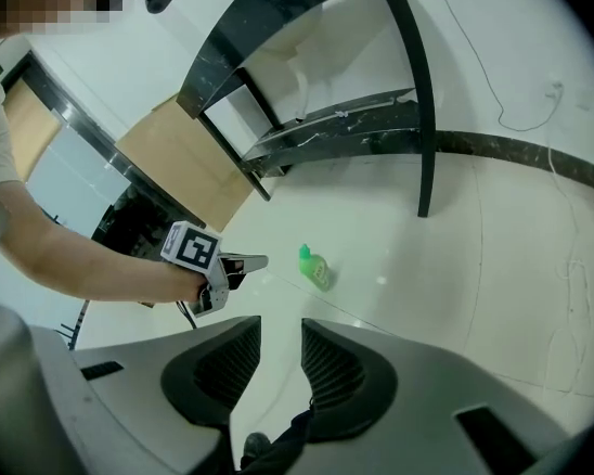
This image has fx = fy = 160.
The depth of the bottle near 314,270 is 48.3 cm.
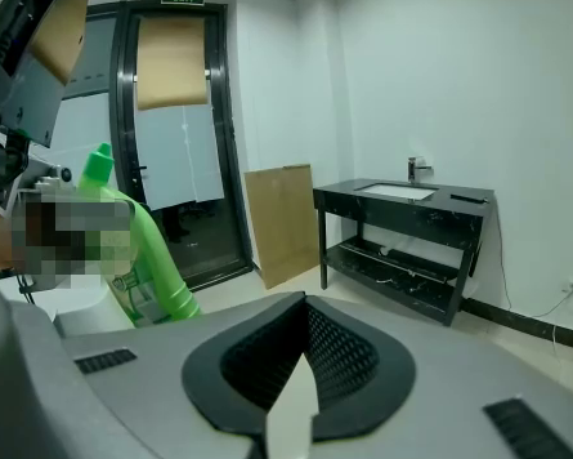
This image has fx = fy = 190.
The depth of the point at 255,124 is 130.5 cm.
